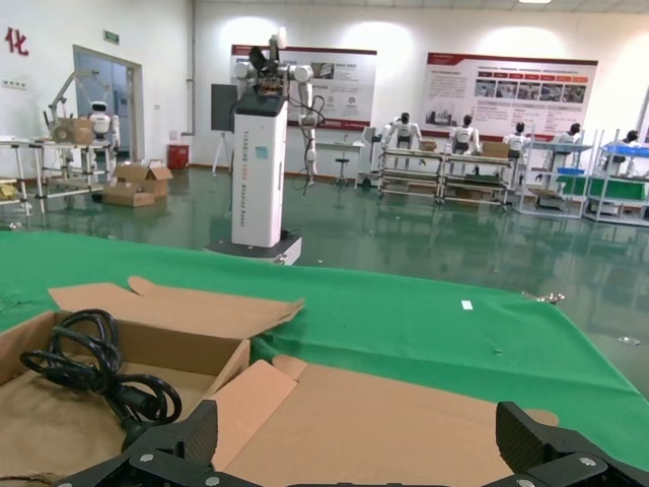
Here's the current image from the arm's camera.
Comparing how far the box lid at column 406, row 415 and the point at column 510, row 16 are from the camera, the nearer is the box lid at column 406, row 415.
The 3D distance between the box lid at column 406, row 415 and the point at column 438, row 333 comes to 0.21 m.
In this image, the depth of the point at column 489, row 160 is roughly 5.67 m.
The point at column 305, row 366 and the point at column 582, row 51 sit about 7.23 m from each other.
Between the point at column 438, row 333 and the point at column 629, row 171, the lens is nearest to the point at column 438, row 333.
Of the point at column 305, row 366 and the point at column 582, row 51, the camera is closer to the point at column 305, row 366.
